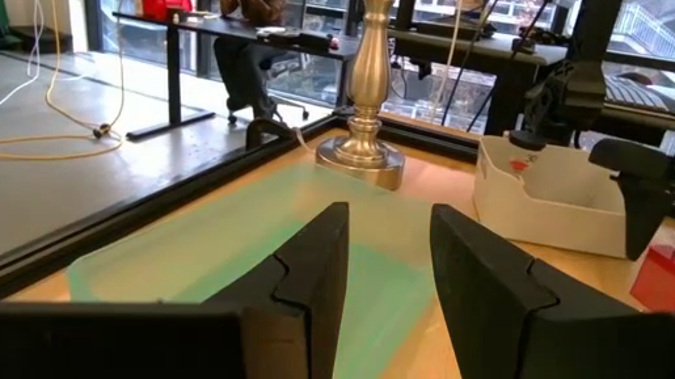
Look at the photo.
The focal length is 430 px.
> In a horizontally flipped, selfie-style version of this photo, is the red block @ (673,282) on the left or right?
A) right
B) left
B
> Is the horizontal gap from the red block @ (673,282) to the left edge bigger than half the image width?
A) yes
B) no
A
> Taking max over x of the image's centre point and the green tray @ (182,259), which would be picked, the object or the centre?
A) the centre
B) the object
A
